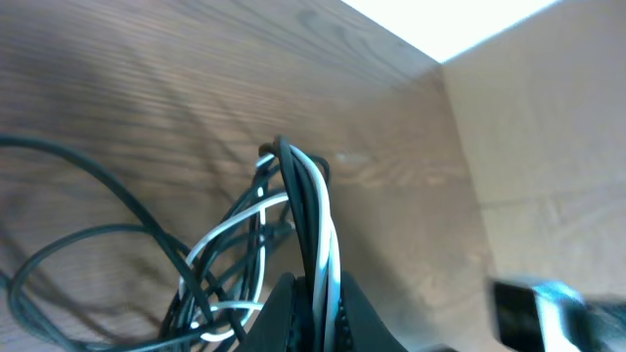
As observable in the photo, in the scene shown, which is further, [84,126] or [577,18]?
[577,18]

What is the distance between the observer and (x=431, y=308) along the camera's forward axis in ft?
1.738

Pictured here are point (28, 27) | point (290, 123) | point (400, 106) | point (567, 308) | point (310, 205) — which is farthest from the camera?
point (400, 106)

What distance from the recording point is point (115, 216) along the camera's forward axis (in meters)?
0.235

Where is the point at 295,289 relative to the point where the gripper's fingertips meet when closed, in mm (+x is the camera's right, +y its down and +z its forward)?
(-4, -4, -13)

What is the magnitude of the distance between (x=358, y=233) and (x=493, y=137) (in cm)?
54.5

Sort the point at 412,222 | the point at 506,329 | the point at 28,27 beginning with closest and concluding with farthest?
the point at 506,329 < the point at 28,27 < the point at 412,222

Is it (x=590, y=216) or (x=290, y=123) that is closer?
(x=290, y=123)

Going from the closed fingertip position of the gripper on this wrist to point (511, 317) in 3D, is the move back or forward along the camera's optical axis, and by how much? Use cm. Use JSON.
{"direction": "forward", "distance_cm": 9.5}

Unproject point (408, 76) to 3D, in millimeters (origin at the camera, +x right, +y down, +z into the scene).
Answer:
(208, -222, 708)

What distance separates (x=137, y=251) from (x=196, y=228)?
0.050m

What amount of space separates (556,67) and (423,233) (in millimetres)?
502

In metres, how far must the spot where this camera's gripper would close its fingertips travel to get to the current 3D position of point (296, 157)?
0.042

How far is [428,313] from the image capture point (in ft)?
1.701

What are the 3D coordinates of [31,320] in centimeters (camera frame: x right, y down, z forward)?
(-17.1, 8.7, 19.0)

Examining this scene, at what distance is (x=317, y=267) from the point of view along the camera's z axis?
0.277 ft

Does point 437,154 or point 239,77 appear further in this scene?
point 437,154

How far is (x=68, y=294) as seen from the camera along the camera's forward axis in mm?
205

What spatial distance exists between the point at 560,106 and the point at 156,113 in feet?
2.629

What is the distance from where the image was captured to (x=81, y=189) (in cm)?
22.4

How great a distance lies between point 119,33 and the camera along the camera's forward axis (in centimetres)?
27.1

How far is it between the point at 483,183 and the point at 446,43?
366 millimetres

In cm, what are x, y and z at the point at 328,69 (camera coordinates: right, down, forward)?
(2.0, -16.3, 48.7)

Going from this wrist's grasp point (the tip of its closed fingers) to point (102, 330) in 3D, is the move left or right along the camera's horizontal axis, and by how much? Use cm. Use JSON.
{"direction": "left", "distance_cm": 14.3}

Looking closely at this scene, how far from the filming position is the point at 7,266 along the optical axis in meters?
0.188

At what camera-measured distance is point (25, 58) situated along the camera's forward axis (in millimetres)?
220

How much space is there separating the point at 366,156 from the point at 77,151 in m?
0.371
